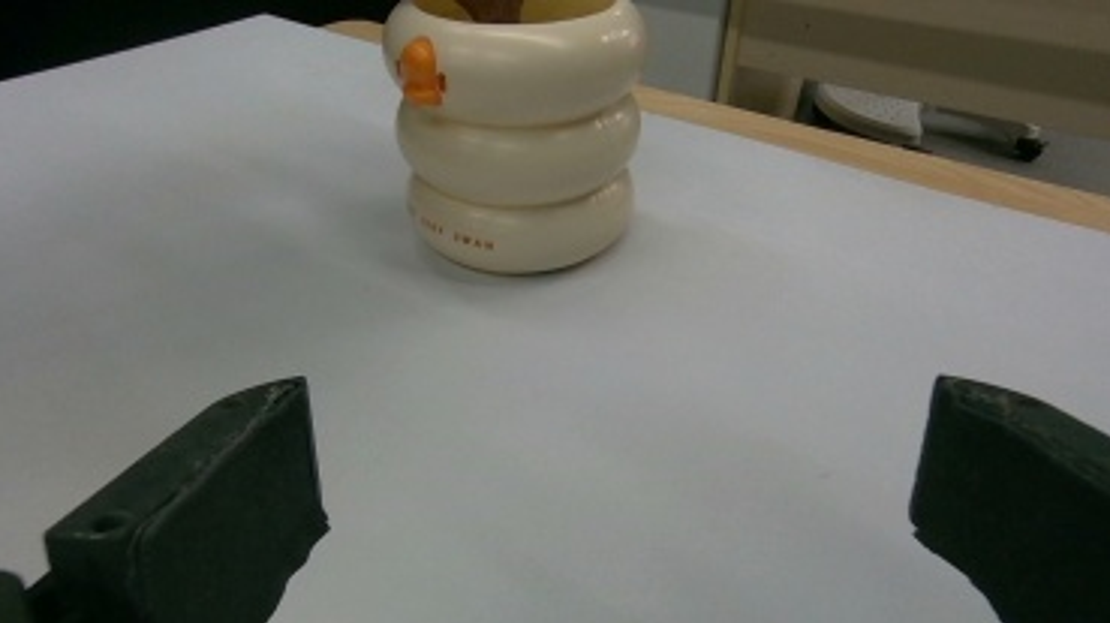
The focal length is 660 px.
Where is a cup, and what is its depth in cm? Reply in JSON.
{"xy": [515, 136], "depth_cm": 24.1}
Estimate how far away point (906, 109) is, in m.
1.762
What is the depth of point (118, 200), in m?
0.335
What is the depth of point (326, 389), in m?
0.232
